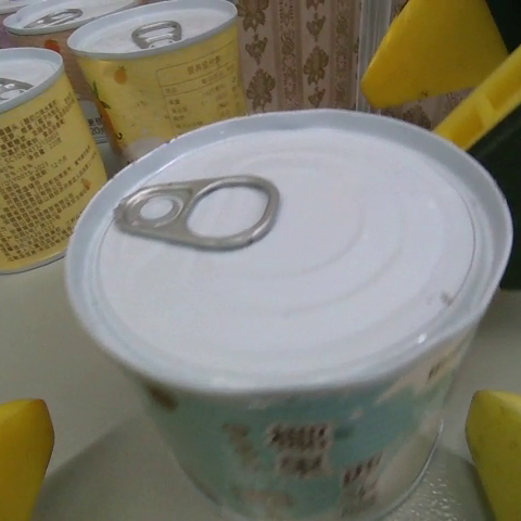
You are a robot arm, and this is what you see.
[request] To line the hand up with the yellow can located at [1, 168], how far left or right, and how far up or down?
[reply] 0.087 m to the left / 0.038 m up
[request] Q: lateral offset of the teal coconut can located at [288, 274] from the end effector's fingertips.
[reply] 0.004 m to the right
[request] Should the arm shift up or down, in the image from its camera, to be aimed at the teal coconut can located at [288, 274]?
[reply] up
[request] How much does the wrist need to advance for the fingertips to be even with the yellow can located at [1, 168]?
[reply] 0.072 m
